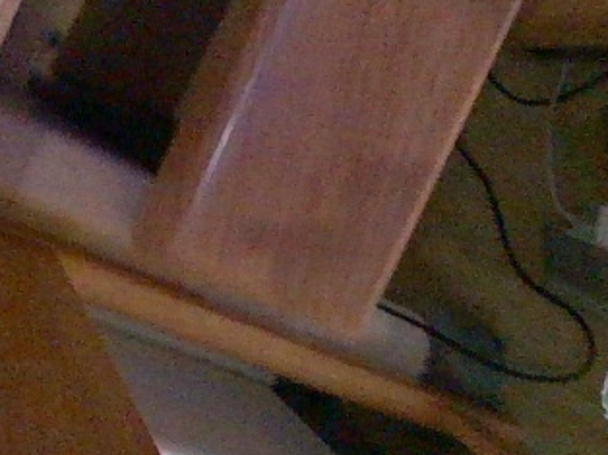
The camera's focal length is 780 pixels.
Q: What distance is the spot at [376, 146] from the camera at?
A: 14.2 cm
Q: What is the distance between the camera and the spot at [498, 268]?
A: 99.2 cm
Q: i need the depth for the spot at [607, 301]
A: 85.2 cm
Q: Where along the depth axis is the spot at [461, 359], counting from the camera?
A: 94.3 cm
